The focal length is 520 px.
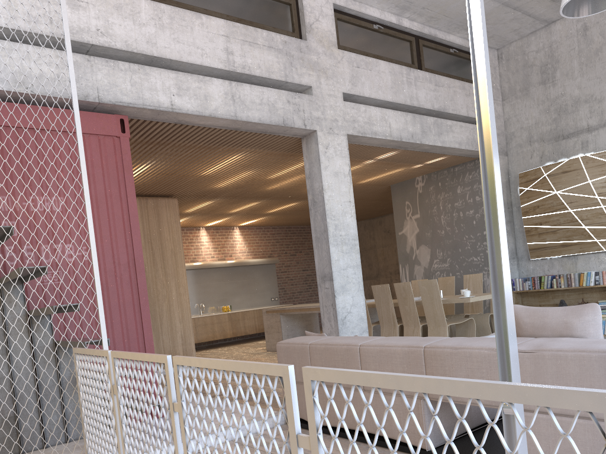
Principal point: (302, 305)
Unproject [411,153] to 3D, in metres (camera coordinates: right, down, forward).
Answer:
(1.77, -2.48, 8.49)

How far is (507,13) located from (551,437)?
7567mm

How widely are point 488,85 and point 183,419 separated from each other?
1990mm

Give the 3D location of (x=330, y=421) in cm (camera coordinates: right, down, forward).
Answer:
(23, 97, 434)

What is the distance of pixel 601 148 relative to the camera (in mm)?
8111

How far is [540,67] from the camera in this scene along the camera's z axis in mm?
8712

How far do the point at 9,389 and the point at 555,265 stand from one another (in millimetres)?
8255

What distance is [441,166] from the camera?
983cm

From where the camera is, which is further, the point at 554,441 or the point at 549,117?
the point at 549,117

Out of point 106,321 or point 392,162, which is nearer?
point 106,321

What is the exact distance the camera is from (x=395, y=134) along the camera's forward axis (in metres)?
7.54

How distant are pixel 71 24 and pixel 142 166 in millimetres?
2717

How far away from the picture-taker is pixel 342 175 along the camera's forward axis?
6883 mm

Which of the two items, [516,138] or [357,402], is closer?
[357,402]

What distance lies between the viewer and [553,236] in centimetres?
867

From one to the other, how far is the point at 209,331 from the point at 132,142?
23.8 ft

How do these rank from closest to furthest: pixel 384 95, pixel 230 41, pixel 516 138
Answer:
pixel 230 41 → pixel 384 95 → pixel 516 138

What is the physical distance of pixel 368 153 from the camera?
322 inches

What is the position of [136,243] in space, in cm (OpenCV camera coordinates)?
(-169, -63, 526)

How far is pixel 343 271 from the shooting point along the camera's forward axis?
6.82 metres

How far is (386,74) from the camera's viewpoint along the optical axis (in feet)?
24.6

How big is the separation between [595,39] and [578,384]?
25.1 feet

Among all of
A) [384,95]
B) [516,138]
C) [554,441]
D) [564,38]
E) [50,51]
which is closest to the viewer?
[554,441]
